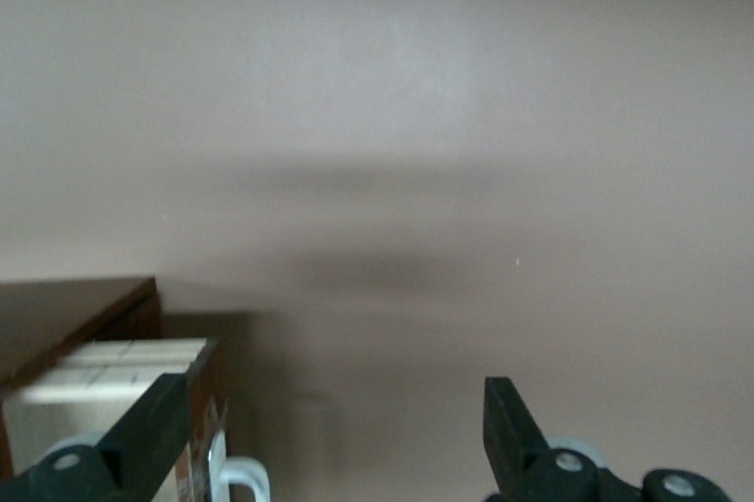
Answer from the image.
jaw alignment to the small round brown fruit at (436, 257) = Not found
drawer pixel = (105, 380)
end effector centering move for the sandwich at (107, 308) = Can't see any sandwich
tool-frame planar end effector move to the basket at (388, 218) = Basket not visible
